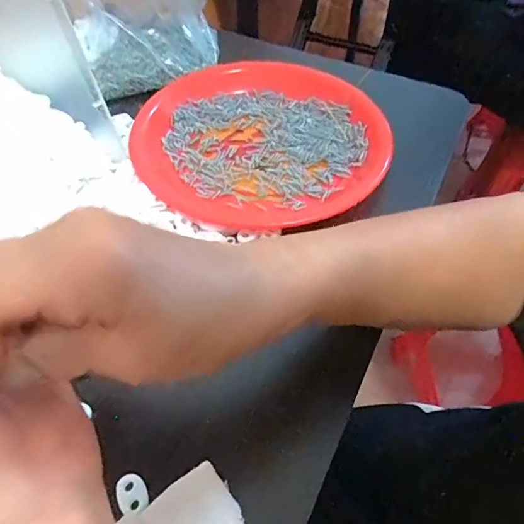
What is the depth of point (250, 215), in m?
0.41
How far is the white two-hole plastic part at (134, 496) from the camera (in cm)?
24.9
